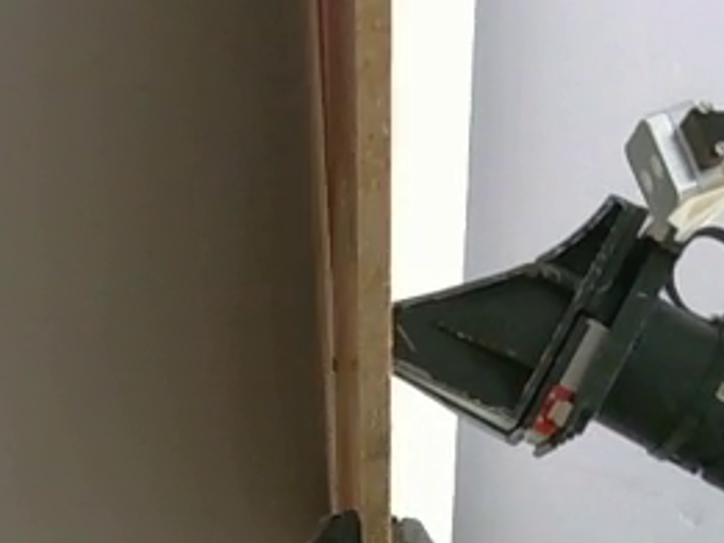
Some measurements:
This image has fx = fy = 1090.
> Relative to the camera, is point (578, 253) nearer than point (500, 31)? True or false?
True.
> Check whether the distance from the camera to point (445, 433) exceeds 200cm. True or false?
False.
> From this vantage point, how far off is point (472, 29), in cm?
In this image, the depth of point (472, 29) is roughly 73.2cm.
